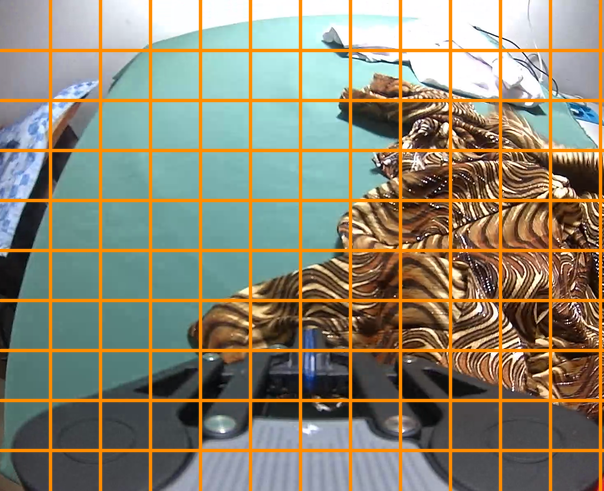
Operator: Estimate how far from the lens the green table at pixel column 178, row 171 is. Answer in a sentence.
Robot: The camera is 29.4 centimetres from the green table at pixel column 178, row 171.
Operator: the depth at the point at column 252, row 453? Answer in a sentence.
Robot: It's roughly 5.2 centimetres from the lens.
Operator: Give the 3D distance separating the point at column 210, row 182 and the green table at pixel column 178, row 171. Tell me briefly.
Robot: roughly 4.6 centimetres
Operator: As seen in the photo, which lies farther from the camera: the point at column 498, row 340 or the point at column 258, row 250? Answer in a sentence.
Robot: The farther one is the point at column 258, row 250.
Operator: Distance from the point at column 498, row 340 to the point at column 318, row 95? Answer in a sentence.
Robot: My estimate is 32.6 centimetres.
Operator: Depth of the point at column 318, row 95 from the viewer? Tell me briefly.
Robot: About 34.8 centimetres.
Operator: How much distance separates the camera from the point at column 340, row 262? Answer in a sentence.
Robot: I'd estimate 17.8 centimetres.
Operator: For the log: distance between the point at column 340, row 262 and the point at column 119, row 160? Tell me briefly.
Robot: Best guess: 30.4 centimetres.
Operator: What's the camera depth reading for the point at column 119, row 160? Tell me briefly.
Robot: Roughly 31.7 centimetres.
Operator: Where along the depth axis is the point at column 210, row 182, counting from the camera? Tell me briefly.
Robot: Roughly 28.1 centimetres.
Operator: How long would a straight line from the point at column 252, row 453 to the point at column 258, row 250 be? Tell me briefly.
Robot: roughly 19.3 centimetres
